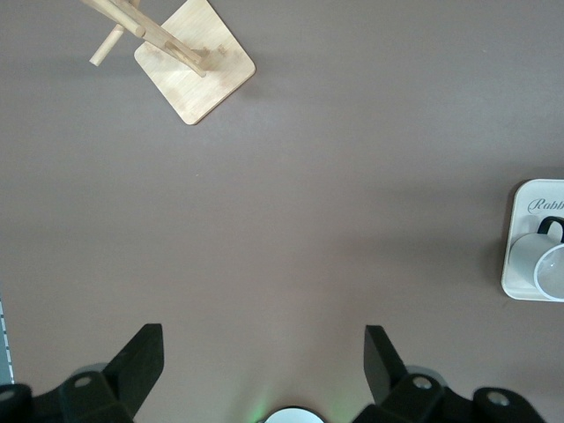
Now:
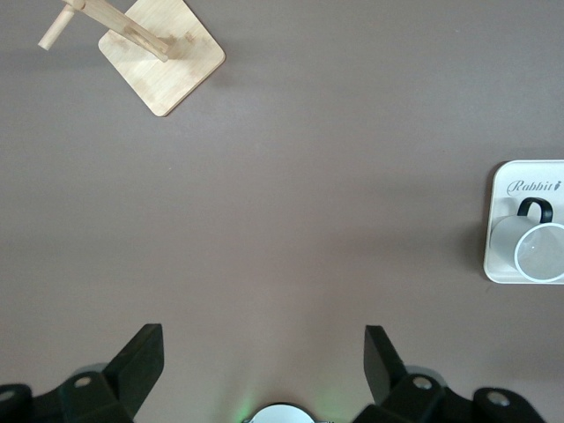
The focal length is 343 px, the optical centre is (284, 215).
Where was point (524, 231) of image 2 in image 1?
[545, 249]
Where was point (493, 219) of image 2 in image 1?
[512, 236]
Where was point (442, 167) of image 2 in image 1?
[464, 183]
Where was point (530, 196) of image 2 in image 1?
[552, 214]
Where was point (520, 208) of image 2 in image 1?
[540, 226]
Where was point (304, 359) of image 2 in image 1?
[319, 365]
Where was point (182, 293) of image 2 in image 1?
[204, 295]
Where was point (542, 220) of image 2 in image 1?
[562, 240]
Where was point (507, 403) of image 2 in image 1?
on the gripper
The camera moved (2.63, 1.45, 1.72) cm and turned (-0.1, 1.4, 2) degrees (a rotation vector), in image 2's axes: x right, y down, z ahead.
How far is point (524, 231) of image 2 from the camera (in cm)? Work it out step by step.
Match in image 1: (545, 249)
Lens distortion: small
With the camera's turn undone = (545, 249) rotated by (0.1, -1.4, -2) degrees = (533, 239)
Parallax in x = 533 − 524 = 9 px, too small to triangulate
Depth ≈ 52.7 cm
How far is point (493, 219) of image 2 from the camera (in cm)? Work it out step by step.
Match in image 1: (512, 236)
Lens distortion: small
With the camera's turn undone = (512, 236) rotated by (0.1, -1.4, -2) degrees = (501, 227)
Parallax in x = 501 − 493 = 8 px, too small to triangulate
Depth ≈ 59.9 cm
